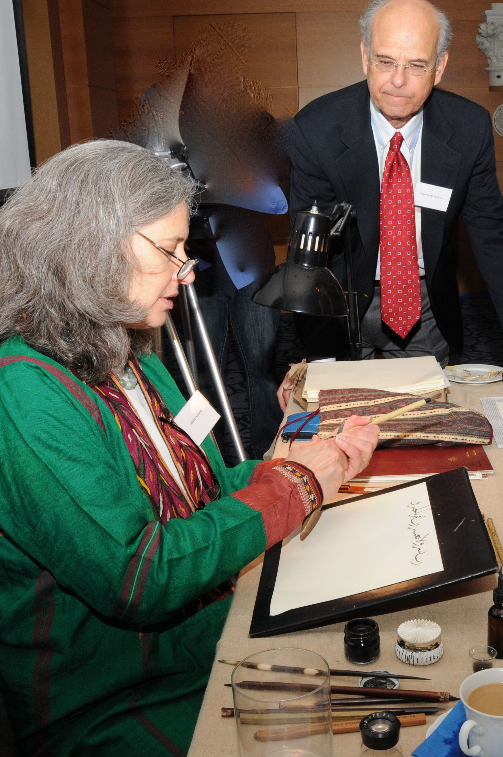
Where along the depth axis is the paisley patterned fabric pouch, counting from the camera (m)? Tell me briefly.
Maybe 2.24 meters.
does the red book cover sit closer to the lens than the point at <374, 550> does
No
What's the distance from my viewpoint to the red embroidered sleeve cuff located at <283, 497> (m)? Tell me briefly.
It's roughly 1.82 meters from the lens.
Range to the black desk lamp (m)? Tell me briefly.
The black desk lamp sits about 2.21 meters away.
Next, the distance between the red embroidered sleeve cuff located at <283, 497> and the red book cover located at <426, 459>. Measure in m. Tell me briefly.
Roughly 0.46 meters in a straight line.
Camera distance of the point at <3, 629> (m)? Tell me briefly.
Somewhere near 1.79 meters.
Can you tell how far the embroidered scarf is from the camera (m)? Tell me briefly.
It's roughly 1.93 meters from the lens.
